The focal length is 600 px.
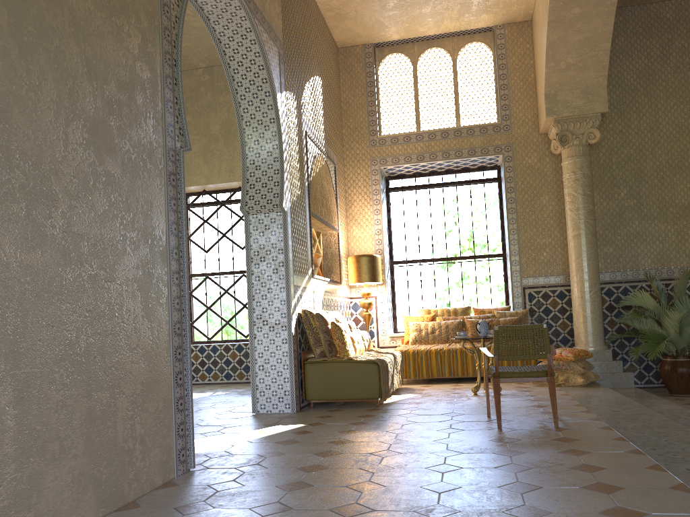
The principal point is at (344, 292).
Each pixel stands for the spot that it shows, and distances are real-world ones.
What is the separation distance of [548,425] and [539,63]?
28.7ft

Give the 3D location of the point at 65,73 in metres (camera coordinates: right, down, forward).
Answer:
(-1.98, -1.55, 4.22)

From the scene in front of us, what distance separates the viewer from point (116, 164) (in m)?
4.78

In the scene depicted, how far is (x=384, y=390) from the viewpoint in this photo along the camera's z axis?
9306 millimetres

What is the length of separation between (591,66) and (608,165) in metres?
2.26

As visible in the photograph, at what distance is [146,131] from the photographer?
5.28 m

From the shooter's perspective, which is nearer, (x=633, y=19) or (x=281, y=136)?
(x=281, y=136)

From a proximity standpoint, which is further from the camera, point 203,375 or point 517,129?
point 203,375

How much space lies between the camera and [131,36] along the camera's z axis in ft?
16.8

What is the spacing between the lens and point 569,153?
488 inches

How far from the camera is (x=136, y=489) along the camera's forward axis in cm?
478

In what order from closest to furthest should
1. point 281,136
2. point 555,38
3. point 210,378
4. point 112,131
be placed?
point 112,131, point 281,136, point 555,38, point 210,378

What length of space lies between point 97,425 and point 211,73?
1264 cm

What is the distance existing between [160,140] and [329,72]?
337 inches

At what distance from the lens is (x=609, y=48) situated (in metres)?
11.6

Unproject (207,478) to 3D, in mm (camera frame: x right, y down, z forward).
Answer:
(-1222, 1670, 5319)

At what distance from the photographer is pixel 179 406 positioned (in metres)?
5.55

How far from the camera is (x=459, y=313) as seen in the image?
523 inches

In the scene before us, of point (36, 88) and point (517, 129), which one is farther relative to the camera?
point (517, 129)

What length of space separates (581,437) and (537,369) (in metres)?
1.15

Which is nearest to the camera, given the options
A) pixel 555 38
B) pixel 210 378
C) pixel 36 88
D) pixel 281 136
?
pixel 36 88

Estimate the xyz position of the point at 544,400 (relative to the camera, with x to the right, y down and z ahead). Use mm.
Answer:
(3056, 1666, 9158)

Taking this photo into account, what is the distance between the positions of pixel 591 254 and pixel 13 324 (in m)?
11.2
